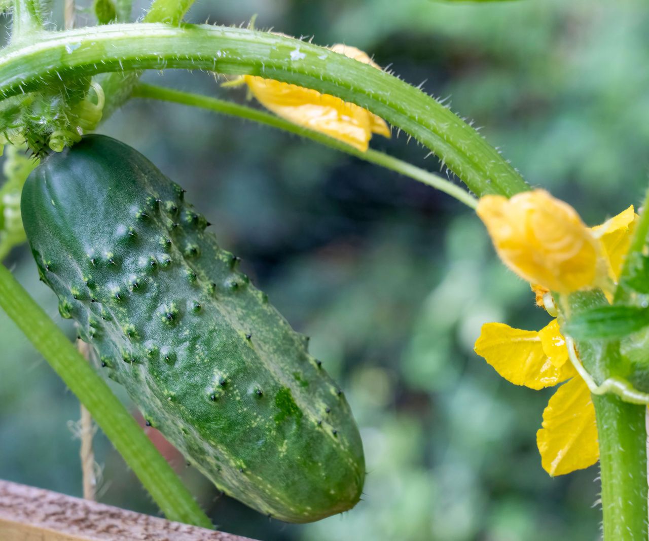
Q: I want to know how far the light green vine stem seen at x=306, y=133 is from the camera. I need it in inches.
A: 10.4 inches
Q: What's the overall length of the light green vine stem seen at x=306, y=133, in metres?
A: 0.086 metres
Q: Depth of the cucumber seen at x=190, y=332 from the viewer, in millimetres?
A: 222 millimetres
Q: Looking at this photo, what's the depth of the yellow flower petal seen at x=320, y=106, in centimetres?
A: 25.3 centimetres
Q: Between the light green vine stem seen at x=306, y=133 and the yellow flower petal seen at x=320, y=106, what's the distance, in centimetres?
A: 1.2 centimetres
